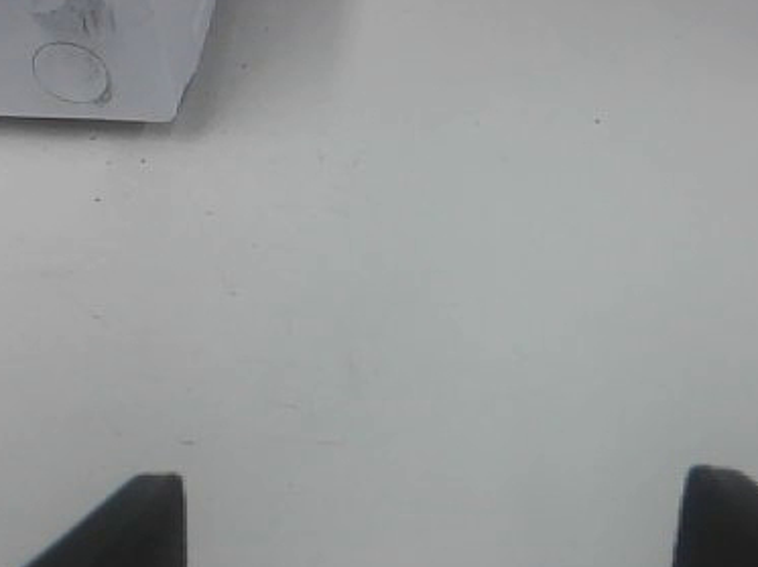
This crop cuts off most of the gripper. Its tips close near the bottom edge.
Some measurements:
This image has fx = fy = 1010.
From the end effector fingertips to the round door-release button at column 72, row 74 it is 43.4 centimetres.
